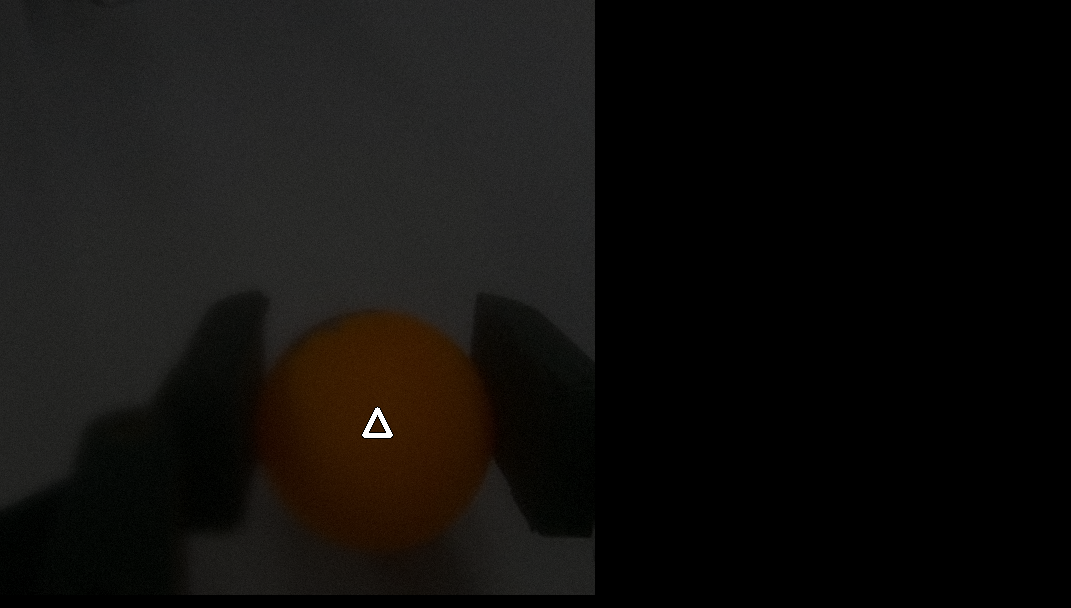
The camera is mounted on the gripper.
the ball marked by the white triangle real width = 3.3 centimeters.
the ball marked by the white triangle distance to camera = 6.6 centimeters.
